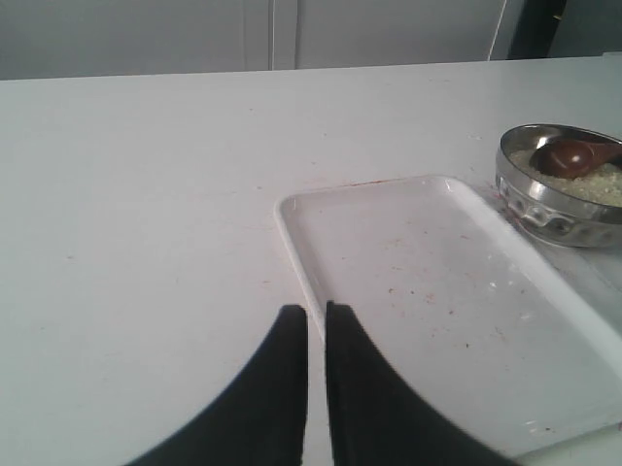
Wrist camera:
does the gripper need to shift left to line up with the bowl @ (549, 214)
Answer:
no
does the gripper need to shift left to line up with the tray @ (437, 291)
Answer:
no
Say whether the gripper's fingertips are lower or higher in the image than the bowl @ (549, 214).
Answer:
lower
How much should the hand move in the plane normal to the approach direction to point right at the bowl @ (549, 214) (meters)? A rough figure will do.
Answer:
0.21 m to the right and 0.08 m down
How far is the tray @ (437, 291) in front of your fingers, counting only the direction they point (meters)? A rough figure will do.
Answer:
0.25 m
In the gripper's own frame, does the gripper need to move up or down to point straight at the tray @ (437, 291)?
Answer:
down
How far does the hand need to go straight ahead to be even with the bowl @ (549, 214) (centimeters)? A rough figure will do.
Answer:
30 cm
